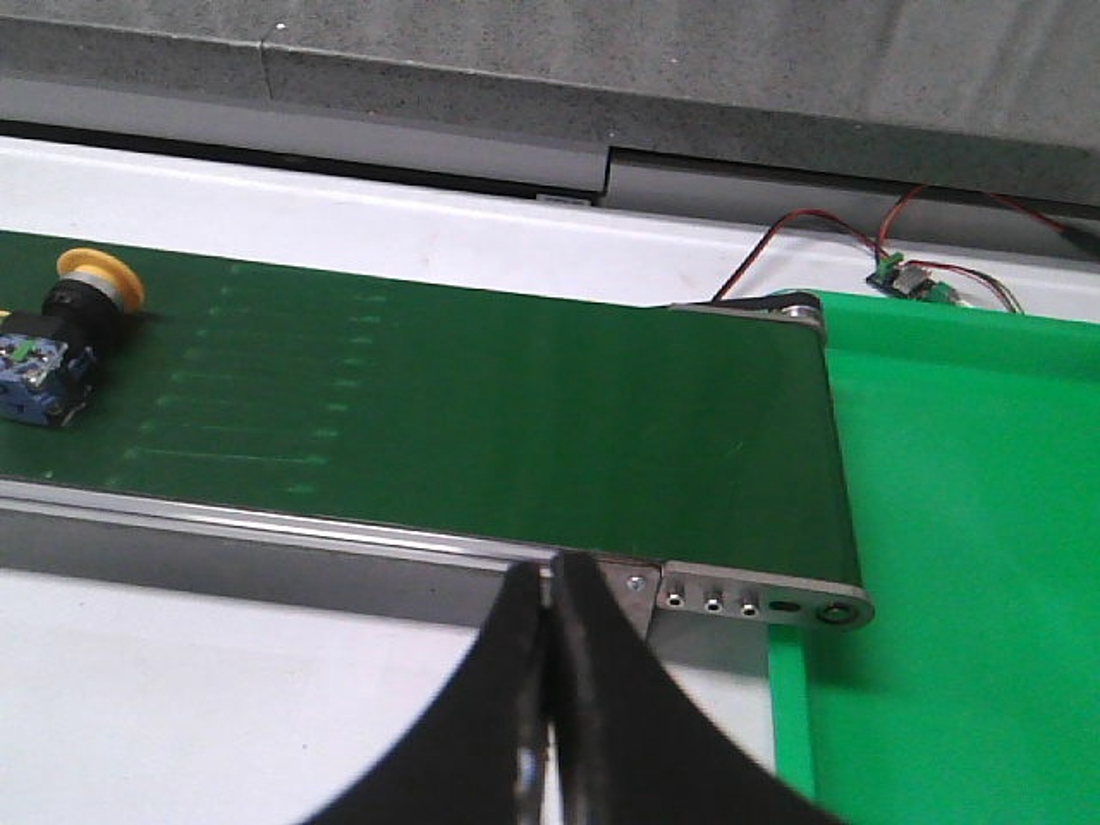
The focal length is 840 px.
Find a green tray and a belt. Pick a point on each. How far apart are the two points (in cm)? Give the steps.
Green tray: pixel (963, 550), depth ≈ 41.5 cm
Belt: pixel (516, 413), depth ≈ 37.2 cm
Gap in the image plane ≈ 22.6 cm
Depth gap = 41.5 − 37.2 = 4.3 cm
Distance = √(gap in the image plane² + depth gap²) = √(22.6² + 4.3²) = 23.0 cm
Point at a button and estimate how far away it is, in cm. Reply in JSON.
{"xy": [57, 339], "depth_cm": 35.0}
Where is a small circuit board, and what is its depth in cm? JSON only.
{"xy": [903, 275], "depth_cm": 55.0}
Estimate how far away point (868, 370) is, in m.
0.500
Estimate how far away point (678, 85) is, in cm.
53.5
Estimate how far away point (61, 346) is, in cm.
34.9
